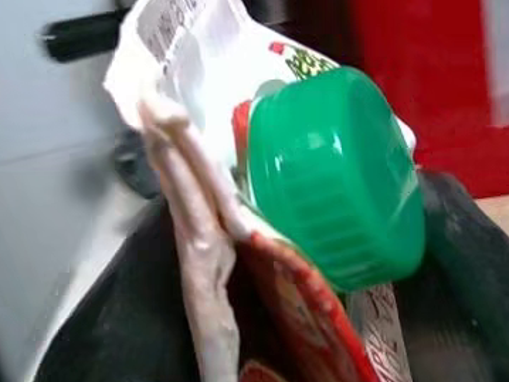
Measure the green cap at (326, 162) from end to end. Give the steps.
Real size ~ 2.7 cm
Endpoints: (299, 81), (367, 286)
Size in the image = sqrt((367 - 299)**2 + (286 - 81)**2) = 216 px
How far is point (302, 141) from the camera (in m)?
0.07
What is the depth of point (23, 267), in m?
0.56
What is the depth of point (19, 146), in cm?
51.6
